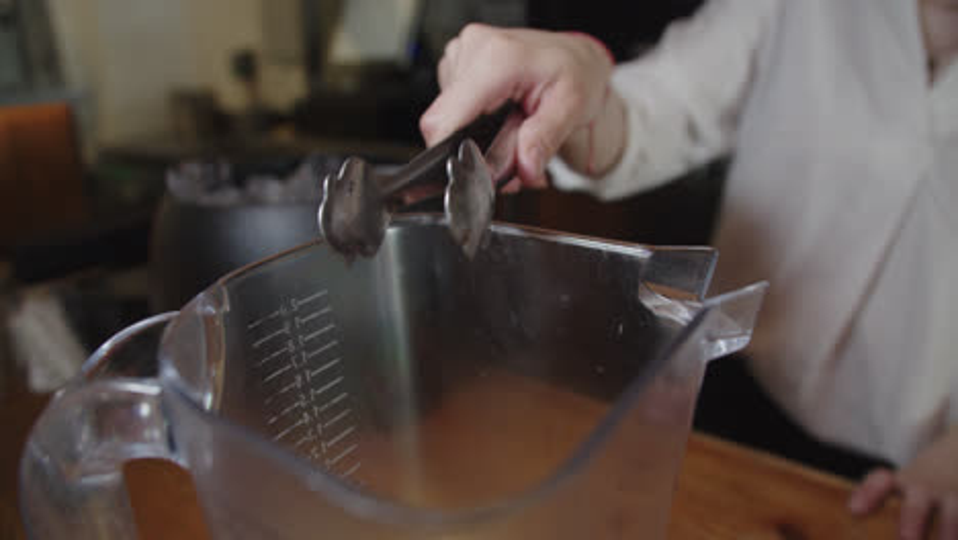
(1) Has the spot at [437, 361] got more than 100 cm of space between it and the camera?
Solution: no
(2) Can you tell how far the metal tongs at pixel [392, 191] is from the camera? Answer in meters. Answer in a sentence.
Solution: From the viewpoint of this photo, the metal tongs at pixel [392, 191] is 0.383 m away.
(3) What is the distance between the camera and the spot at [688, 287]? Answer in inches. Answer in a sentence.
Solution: The camera is separated from the spot at [688, 287] by 16.2 in.
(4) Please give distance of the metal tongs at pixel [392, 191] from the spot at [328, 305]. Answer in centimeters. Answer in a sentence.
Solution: From the metal tongs at pixel [392, 191] to the spot at [328, 305] it is 10.4 cm.
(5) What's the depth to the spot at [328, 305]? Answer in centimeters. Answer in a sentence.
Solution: The spot at [328, 305] appears at a camera distance of 45.5 cm.
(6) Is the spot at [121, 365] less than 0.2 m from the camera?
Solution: no
